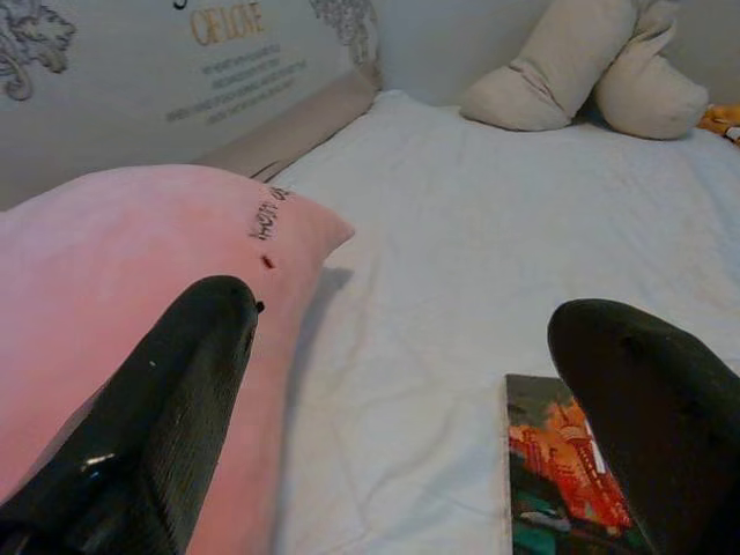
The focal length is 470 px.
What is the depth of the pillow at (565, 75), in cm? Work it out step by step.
True span ≈ 18.3 cm
Endpoints: (528, 39), (587, 96)
Span in the image = √((587 - 528)² + (96 - 39)²) = 82 px
Distance from the camera = focal length × true span / span in the image = 470 × 18.3 / 82 = 104.9 cm
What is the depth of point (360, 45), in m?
1.163
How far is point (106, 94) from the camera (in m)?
0.508
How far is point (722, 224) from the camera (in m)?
0.649
